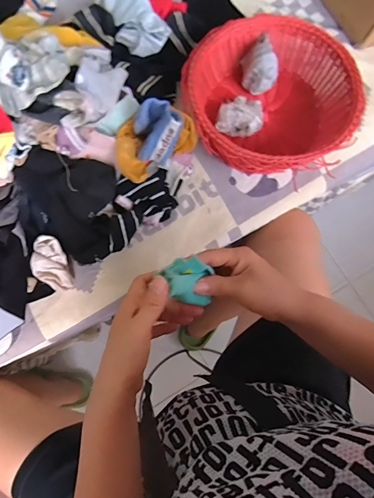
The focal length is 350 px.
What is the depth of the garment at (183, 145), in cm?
53.7
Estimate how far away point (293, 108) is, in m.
0.557
